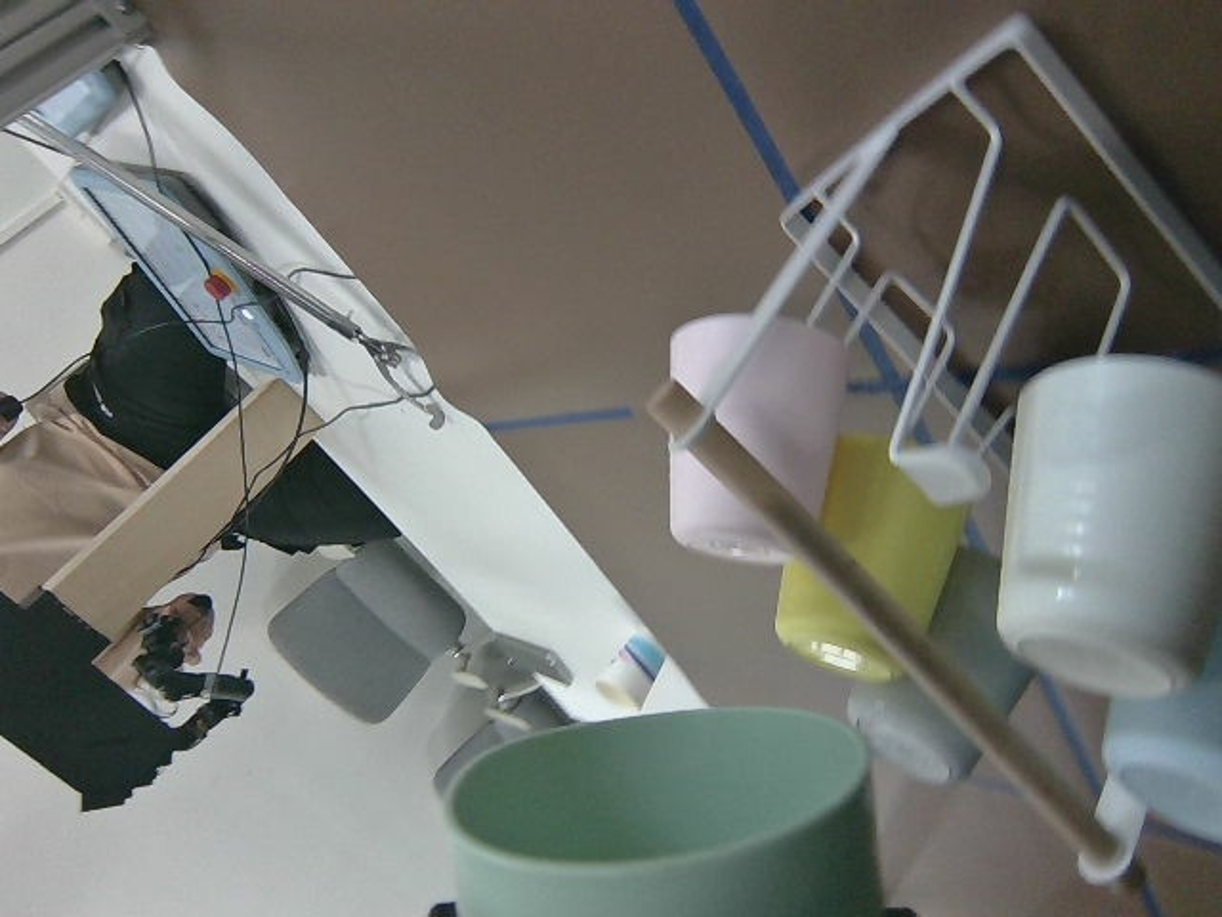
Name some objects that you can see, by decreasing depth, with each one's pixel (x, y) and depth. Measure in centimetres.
1. computer monitor: [231, 316], 110.1 cm
2. gray cup: [900, 723], 37.5 cm
3. yellow cup: [907, 543], 35.4 cm
4. white cup: [785, 402], 33.9 cm
5. light blue cup: [1165, 751], 28.1 cm
6. white mug rack: [709, 436], 28.1 cm
7. white cup: [1112, 575], 25.7 cm

